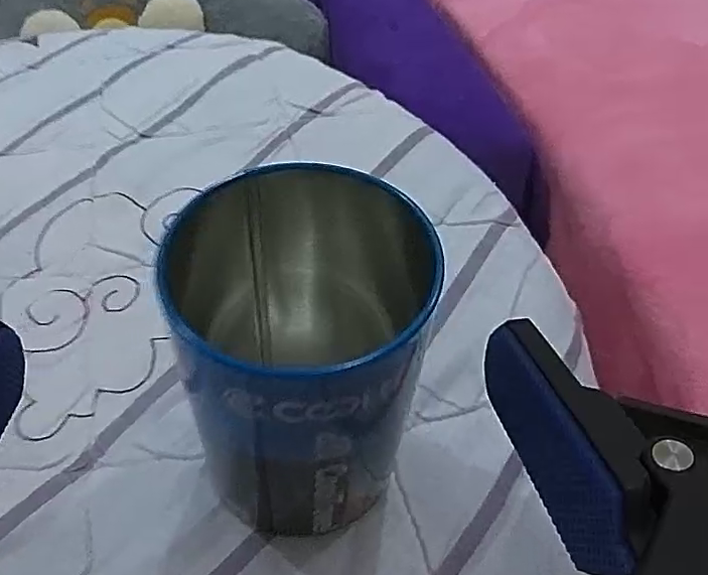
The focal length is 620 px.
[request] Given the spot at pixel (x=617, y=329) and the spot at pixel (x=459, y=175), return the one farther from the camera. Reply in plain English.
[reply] The spot at pixel (x=617, y=329) is deeper.
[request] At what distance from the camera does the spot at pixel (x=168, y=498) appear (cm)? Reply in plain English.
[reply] It's 20.3cm away.
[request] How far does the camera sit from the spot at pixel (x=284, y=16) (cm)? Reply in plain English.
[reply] About 76.4cm.
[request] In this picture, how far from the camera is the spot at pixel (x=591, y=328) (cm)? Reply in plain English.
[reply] The camera is 57.0cm from the spot at pixel (x=591, y=328).
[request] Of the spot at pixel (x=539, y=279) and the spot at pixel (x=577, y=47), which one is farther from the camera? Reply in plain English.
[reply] The spot at pixel (x=577, y=47) is more distant.
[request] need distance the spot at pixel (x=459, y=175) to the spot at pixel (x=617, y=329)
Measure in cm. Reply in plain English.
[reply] About 29.7cm apart.
